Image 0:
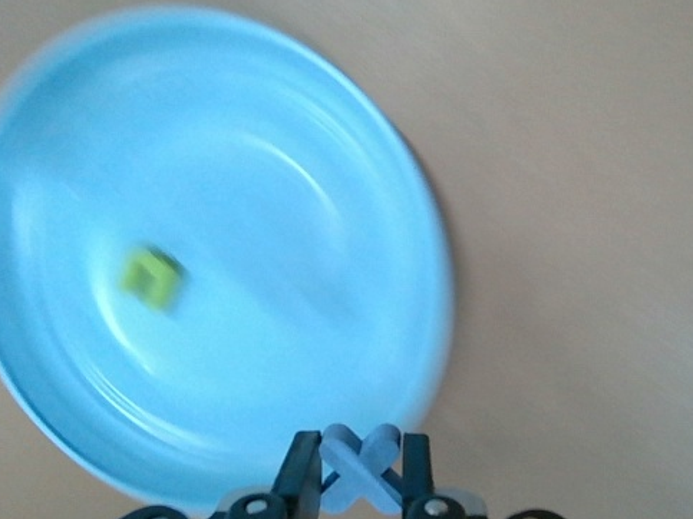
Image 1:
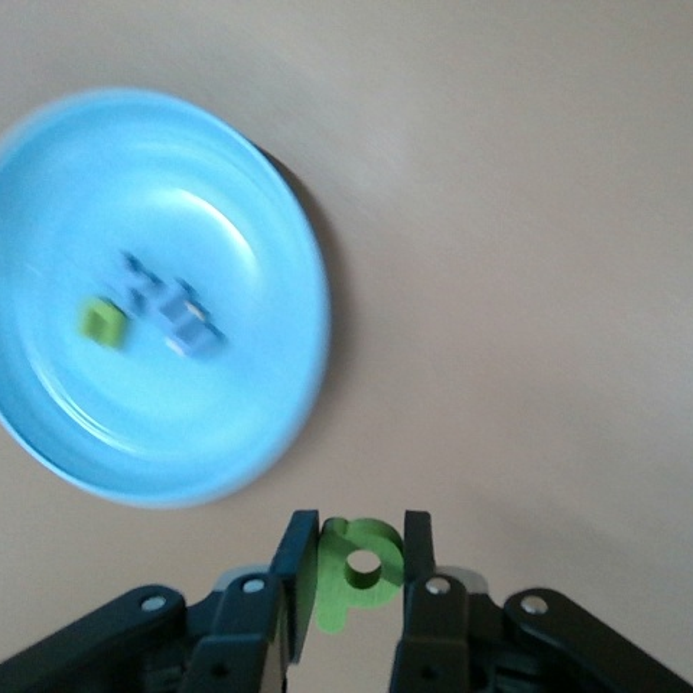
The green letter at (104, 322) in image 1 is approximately 26 millimetres in width.
